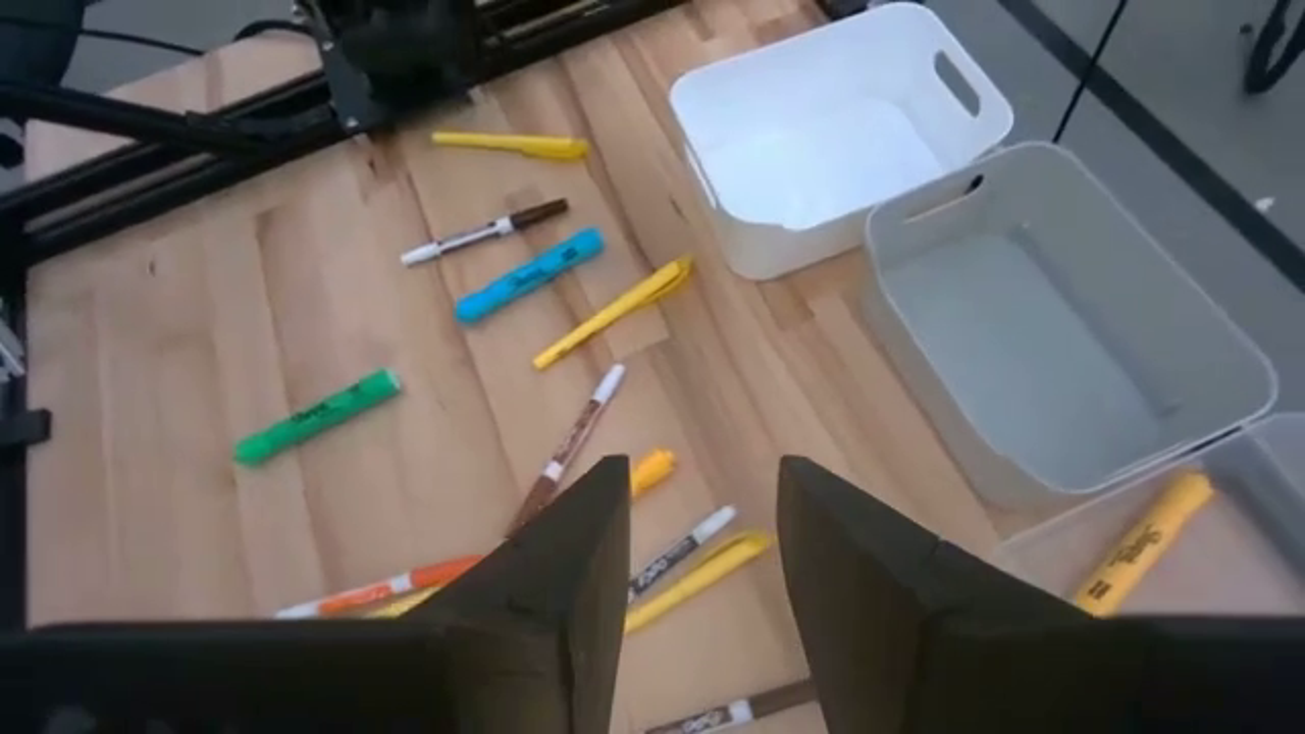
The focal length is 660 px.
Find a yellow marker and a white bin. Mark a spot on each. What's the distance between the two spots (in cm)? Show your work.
Yellow marker: at (659, 284), depth: about 47.3 cm
White bin: at (830, 119), depth: about 52.4 cm
Gap in the image plane: about 19.5 cm
Depth gap = 52.4 - 47.3 = 5.1 cm
Straight-line distance = sqrt(gap in the image plane^2 + depth gap^2) = sqrt(19.5^2 + 5.1^2) = 20.2 cm
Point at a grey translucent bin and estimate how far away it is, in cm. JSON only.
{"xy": [1081, 368], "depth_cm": 41.9}
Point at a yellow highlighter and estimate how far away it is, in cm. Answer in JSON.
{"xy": [745, 547], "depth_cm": 39.2}
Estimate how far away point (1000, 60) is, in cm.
162.4
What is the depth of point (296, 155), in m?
0.58
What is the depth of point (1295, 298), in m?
1.28
